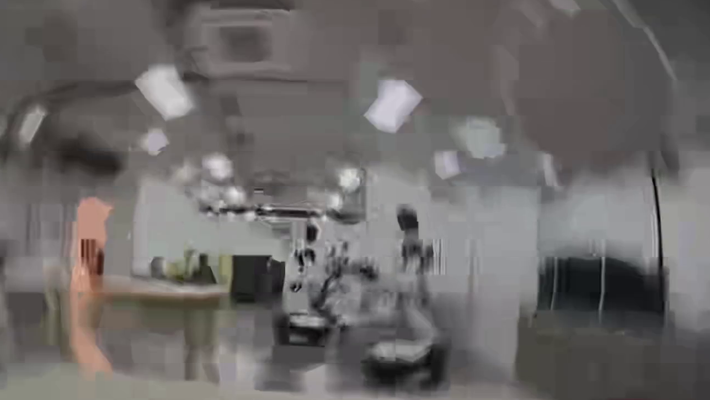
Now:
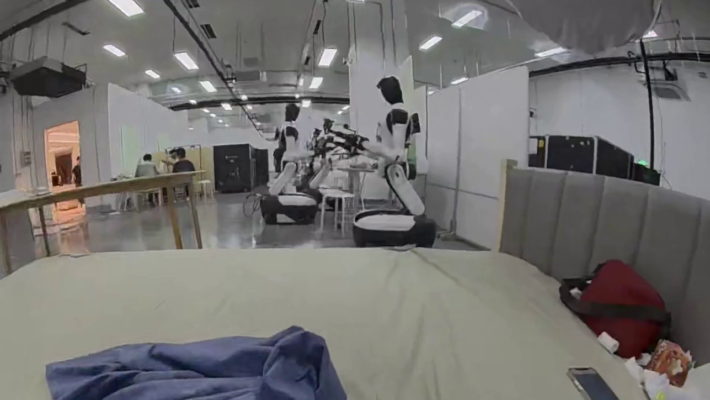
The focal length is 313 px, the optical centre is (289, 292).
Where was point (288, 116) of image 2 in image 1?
[307, 235]
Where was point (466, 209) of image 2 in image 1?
[479, 325]
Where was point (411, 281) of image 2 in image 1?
out of view
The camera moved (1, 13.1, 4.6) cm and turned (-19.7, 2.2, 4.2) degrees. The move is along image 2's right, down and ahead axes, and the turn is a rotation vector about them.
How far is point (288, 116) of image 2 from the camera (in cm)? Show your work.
Same point in image 1: (307, 235)
Lens distortion: too large to triangulate
Depth by eye: about 348.1 cm
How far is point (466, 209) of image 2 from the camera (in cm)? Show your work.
Same point in image 1: (479, 325)
Lens distortion: too large to triangulate
Depth by eye: about 286.9 cm
